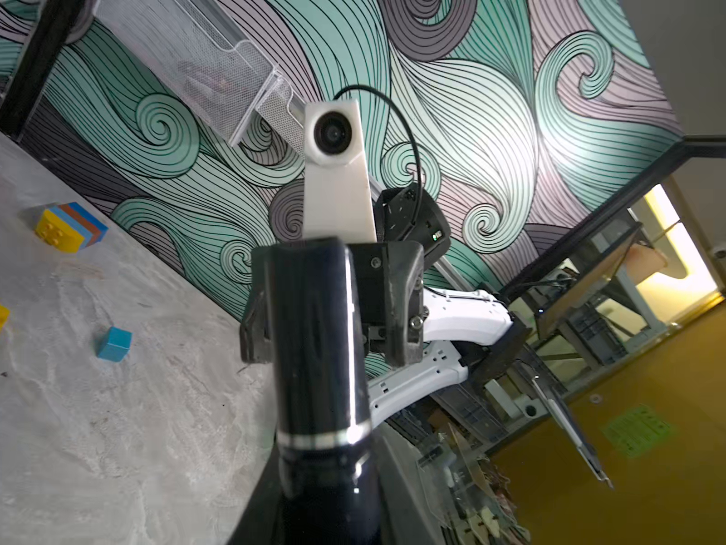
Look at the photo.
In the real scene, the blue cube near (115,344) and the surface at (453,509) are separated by 83.9cm, point to point.
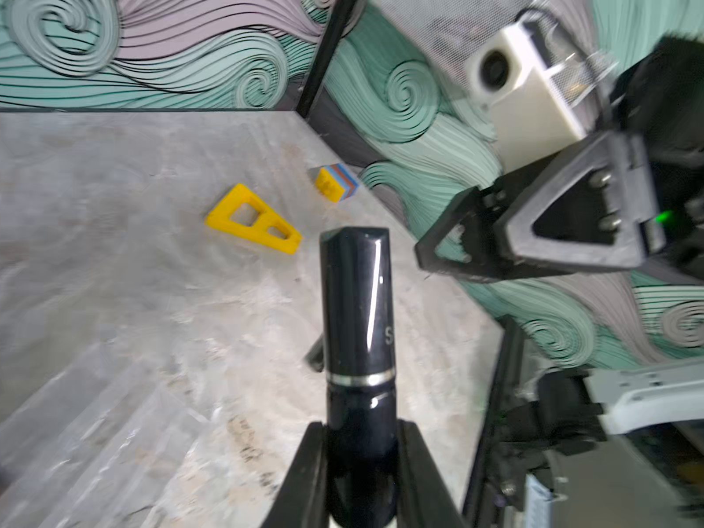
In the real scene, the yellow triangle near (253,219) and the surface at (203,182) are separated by 9.0cm, point to point.
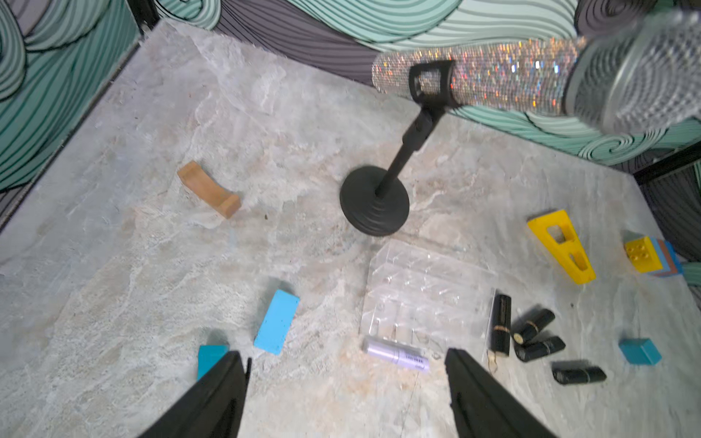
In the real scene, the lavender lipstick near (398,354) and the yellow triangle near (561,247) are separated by 37.1cm, point to point.
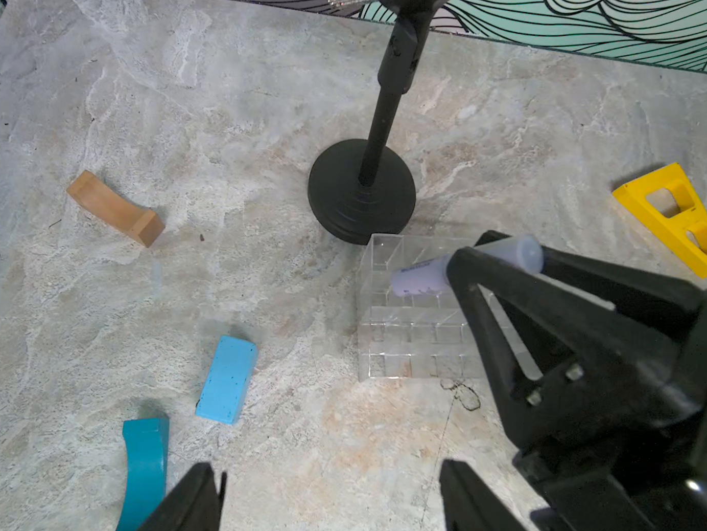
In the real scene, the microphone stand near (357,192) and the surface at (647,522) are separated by 29.0cm, point to point.
